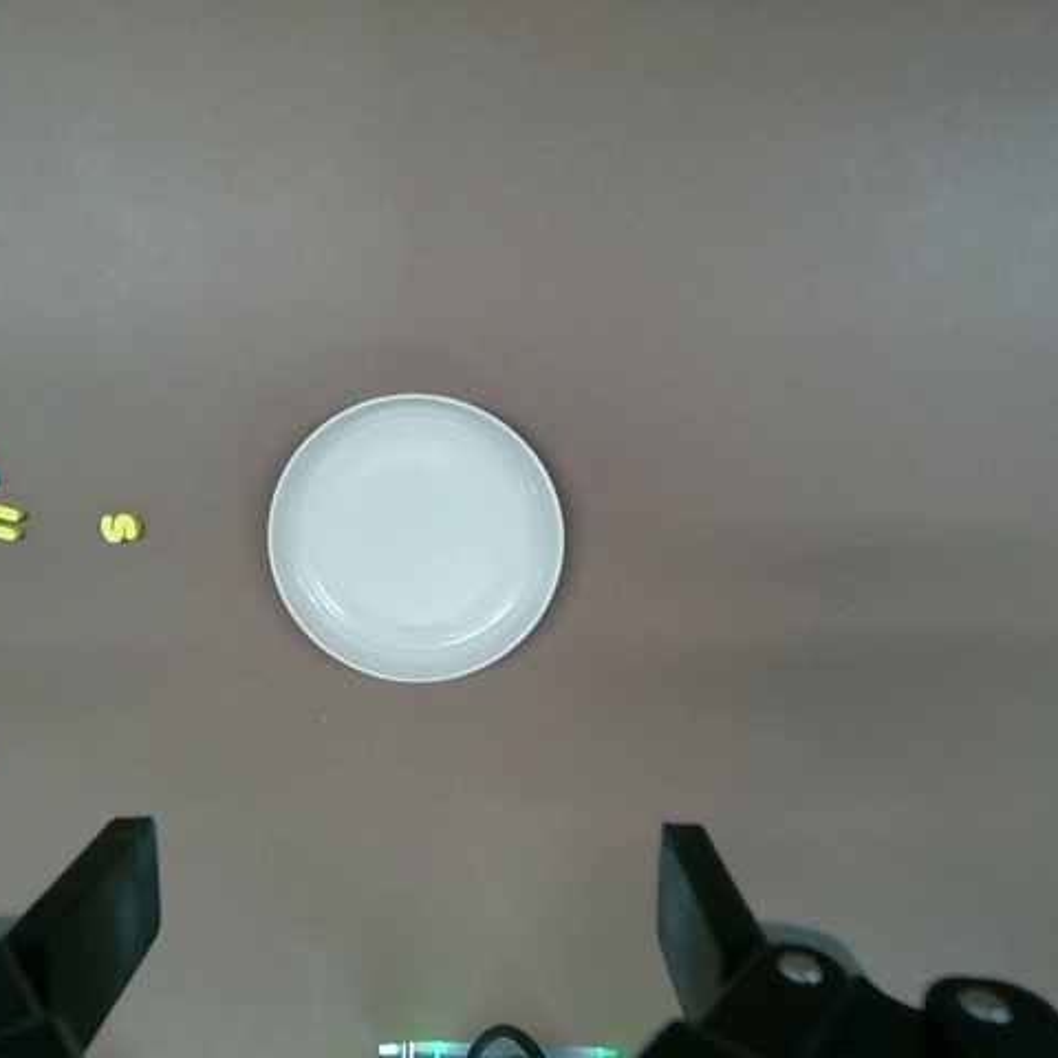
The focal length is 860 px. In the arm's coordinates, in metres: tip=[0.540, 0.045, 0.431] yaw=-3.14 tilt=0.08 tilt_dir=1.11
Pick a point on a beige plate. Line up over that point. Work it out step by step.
Beige plate: at (417, 536)
Where the gripper would land: (473, 500)
Error right in the picture: about -0.038 m
Error up in the picture: about -0.025 m
Picture right, in the arm's axes = (cos(yaw), sin(yaw)) = (cos(-3.14), sin(-3.14)) = (-1.000, -0.002)
Picture up, in the arm's axes = (-sin(yaw), cos(yaw)) = (0.002, -1.000)
Move = error right * picture right + error up * picture up = -0.038 * (-1.000, -0.002) + (-0.025) * (0.002, -1.000) = (0.038, 0.025) m
Goal = tip + move = (0.540, 0.045) + (0.038, 0.025) = (0.578, 0.070) m
Distance to move = sqrt(0.038^2 + 0.025^2) = 0.045 m
Lined up before moving (within 0.02 m)? 0.045 >= 0.02, so no
